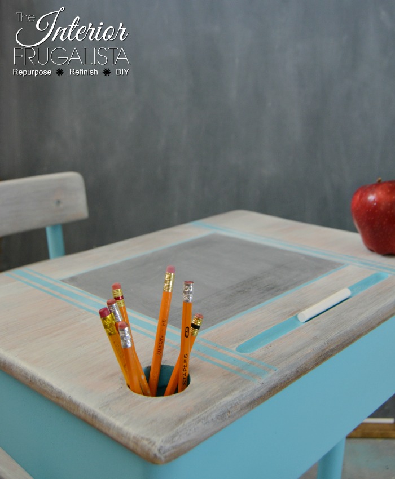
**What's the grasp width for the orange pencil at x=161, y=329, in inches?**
0.3 inches

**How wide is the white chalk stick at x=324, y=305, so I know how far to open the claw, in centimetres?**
1.0 centimetres

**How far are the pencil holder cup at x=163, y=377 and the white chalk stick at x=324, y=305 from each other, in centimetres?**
19.4 centimetres

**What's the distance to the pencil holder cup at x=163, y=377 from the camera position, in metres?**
0.790 metres

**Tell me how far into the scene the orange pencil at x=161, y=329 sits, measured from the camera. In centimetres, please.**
78.1 centimetres

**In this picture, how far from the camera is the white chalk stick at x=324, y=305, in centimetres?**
89.1 centimetres

